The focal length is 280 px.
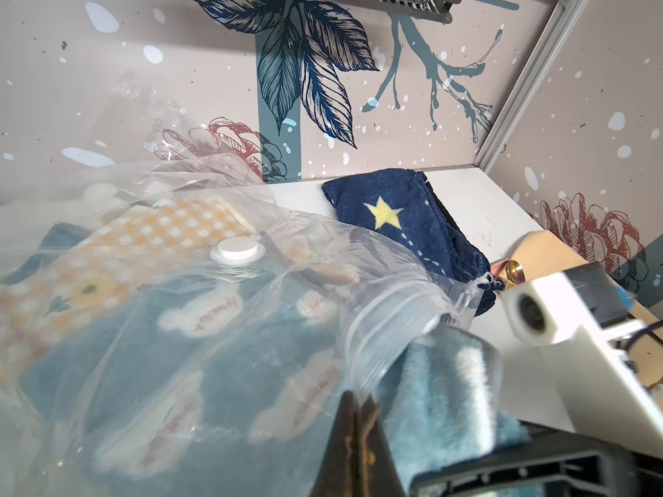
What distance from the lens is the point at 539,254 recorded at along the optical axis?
1.806ft

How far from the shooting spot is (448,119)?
2.365ft

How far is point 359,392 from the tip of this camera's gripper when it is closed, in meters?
0.006

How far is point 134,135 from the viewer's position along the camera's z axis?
1.642 feet

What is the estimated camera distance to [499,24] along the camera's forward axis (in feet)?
1.936

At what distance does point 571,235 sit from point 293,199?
68.6 cm

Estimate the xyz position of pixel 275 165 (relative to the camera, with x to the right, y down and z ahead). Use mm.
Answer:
(-121, -174, 627)

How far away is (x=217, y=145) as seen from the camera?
0.561 m

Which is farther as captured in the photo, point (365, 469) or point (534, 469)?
point (534, 469)

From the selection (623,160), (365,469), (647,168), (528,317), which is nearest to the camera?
(365,469)

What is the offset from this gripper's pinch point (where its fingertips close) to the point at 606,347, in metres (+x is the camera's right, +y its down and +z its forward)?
(0.125, -0.004, 0.029)

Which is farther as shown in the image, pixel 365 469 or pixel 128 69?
pixel 128 69

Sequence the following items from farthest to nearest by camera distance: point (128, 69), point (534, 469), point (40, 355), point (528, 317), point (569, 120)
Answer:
1. point (569, 120)
2. point (128, 69)
3. point (40, 355)
4. point (528, 317)
5. point (534, 469)

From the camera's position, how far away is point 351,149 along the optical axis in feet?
2.213

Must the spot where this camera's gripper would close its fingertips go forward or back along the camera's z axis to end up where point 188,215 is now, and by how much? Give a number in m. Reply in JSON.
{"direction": "forward", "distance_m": 0.303}

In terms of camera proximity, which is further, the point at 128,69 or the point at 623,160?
the point at 623,160

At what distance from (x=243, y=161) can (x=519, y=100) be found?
2.355ft

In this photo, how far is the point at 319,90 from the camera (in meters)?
0.562

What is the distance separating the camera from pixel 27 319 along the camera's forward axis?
281 millimetres

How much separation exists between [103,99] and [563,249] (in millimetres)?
892

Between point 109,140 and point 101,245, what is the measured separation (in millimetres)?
245

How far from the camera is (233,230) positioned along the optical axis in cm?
40.2

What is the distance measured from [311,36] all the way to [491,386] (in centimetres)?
56.6

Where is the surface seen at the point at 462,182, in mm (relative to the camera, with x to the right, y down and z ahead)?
(361, -171, 734)

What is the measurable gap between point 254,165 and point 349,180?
20.5cm

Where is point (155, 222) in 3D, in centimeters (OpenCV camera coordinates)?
(-22.6, -3.2, 38.0)

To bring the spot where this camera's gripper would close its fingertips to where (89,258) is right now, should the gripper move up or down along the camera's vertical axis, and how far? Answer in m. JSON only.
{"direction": "up", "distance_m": 0.038}
